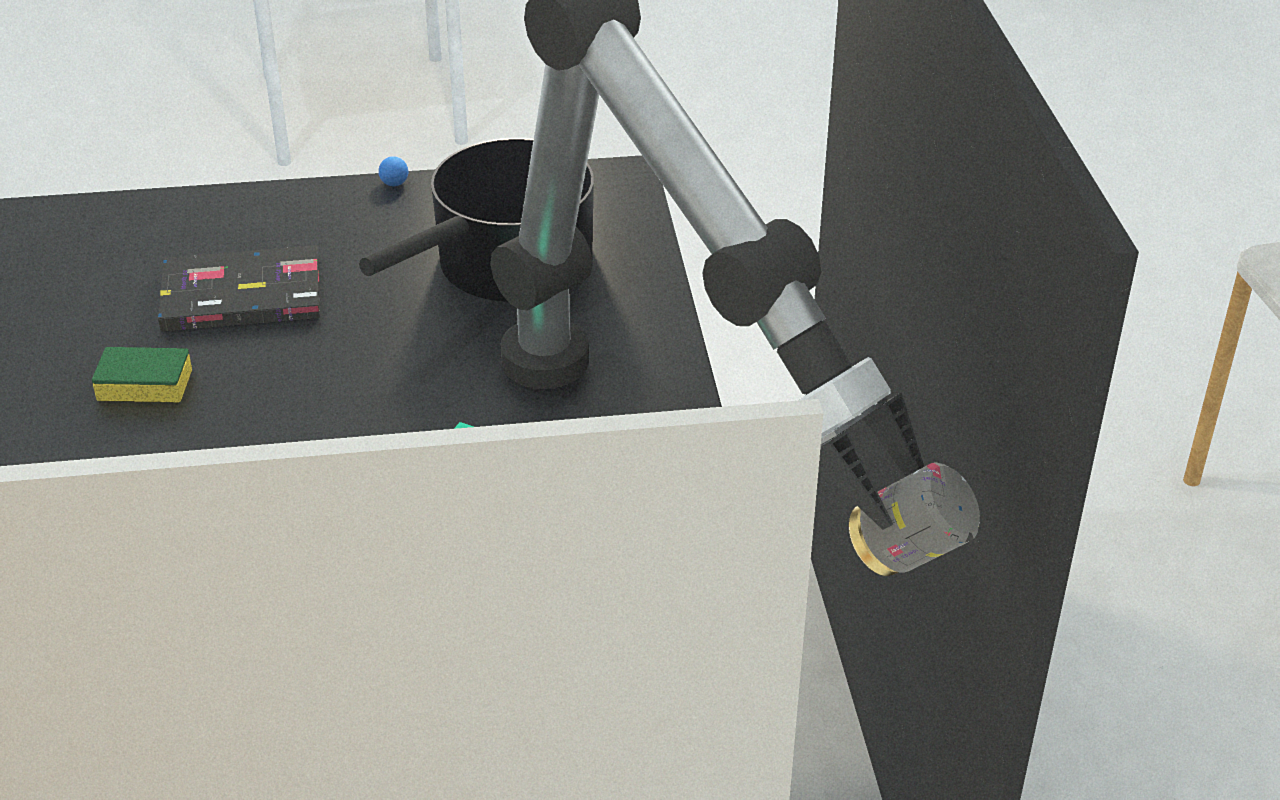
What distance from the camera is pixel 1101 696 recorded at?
8.670 feet

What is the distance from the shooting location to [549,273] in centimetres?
196.9

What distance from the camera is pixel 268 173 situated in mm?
3762

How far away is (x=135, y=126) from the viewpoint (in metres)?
3.910

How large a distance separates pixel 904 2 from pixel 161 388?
954 millimetres

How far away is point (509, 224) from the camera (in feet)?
6.956

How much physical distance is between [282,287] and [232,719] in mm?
672

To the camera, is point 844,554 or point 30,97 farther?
point 30,97

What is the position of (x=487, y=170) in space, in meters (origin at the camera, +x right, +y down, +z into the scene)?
(-0.196, -0.294, 2.291)

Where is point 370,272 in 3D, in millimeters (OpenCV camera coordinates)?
(-304, -144, 2016)

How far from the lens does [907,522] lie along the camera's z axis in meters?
1.673

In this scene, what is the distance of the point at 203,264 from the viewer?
2.222 m

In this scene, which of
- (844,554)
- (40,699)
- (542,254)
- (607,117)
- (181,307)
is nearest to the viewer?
(40,699)

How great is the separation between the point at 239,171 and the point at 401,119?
0.386 metres

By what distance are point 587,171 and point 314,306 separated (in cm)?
37.7

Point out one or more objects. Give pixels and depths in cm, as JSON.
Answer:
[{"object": "sponge", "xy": [142, 374], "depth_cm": 203.0}]

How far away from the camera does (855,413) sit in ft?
5.499

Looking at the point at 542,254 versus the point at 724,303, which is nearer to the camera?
the point at 724,303
